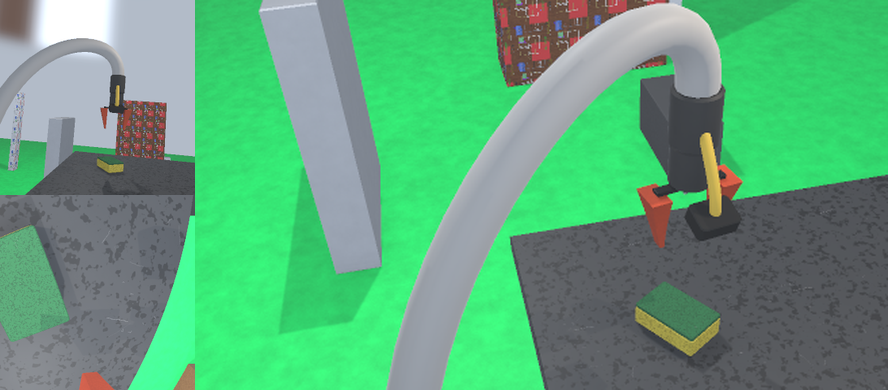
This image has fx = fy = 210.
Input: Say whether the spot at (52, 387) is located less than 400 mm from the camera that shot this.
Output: yes
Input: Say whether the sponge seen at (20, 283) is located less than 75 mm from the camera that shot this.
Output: no
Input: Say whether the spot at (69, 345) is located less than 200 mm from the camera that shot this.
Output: no
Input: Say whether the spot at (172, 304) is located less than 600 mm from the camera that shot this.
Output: no
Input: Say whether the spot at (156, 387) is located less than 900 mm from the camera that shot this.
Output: no
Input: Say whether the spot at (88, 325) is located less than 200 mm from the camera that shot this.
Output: no
